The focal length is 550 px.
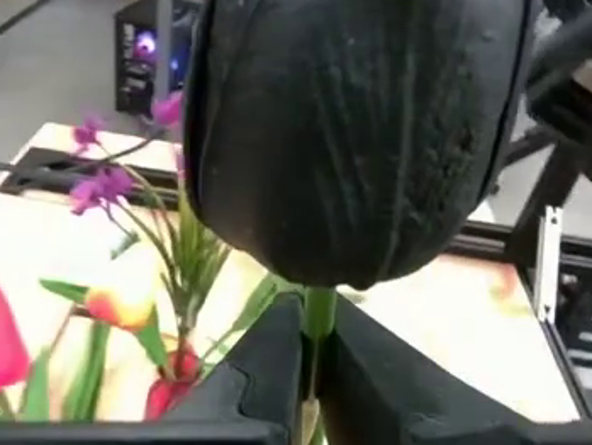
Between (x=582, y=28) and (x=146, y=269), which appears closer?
(x=582, y=28)

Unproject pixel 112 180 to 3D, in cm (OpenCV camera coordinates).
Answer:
(-11.6, -2.6, 34.1)

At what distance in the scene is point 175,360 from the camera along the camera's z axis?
0.45 meters

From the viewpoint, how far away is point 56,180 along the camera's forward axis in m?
0.75

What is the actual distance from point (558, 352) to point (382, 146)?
0.71 meters

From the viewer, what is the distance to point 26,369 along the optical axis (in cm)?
21.8

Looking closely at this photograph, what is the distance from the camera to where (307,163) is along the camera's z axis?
86 mm

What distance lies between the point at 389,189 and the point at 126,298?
0.694 ft

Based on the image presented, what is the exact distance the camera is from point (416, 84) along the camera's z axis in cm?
8.1

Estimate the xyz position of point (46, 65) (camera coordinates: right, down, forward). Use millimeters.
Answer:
(-1425, -895, 3036)

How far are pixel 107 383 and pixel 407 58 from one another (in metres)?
0.54

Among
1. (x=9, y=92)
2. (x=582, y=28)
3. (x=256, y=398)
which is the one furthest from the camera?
(x=9, y=92)

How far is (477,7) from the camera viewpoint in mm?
79

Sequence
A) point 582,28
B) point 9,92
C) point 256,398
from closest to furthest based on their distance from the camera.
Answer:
point 256,398 < point 582,28 < point 9,92

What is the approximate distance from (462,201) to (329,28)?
1.39 inches

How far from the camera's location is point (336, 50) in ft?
0.26

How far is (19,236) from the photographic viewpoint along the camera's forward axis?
0.48m

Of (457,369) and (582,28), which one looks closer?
(582,28)

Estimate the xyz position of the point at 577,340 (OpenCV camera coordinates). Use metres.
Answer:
(0.449, 0.189, 0.903)

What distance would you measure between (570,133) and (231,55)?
0.20m

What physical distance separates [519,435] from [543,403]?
0.68m

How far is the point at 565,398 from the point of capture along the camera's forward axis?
64.4 centimetres
